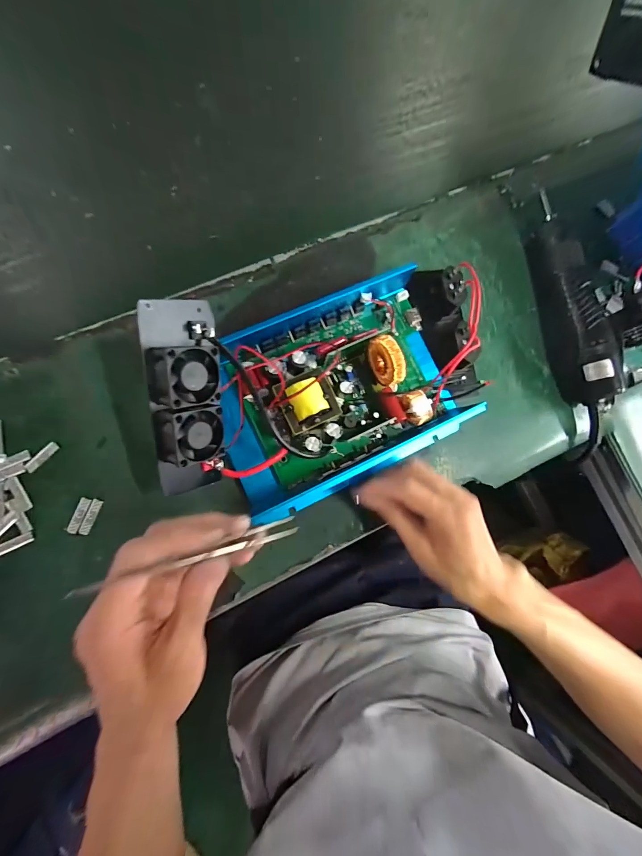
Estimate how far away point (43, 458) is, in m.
0.280
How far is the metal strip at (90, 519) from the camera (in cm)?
28.0
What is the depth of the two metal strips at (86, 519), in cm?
28.0
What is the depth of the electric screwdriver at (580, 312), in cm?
34.8
